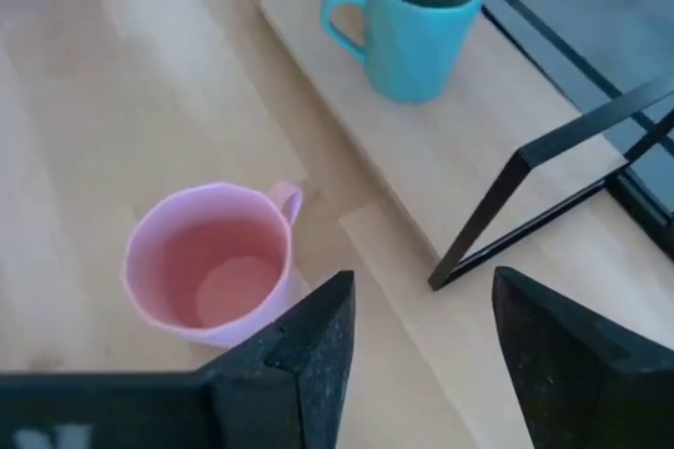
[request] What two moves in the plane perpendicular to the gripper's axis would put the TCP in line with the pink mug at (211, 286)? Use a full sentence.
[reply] In the gripper's frame, pointing the fingers straight at the pink mug at (211, 286) calls for a shift of 14.2 cm left and 9.4 cm down.
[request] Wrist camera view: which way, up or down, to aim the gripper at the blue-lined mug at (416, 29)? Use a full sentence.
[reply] In the wrist camera image, pointing straight at the blue-lined mug at (416, 29) requires the gripper to move up.
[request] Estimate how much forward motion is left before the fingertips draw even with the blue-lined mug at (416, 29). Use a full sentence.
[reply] Counting only the direction the gripper points, the blue-lined mug at (416, 29) is ahead of the jaw tips by 22.3 cm.
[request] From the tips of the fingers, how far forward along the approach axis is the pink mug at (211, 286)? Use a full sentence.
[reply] Ignoring sideways offset, the pink mug at (211, 286) is ahead of the fingertips along the gripper's pointing direction by 17.4 cm.
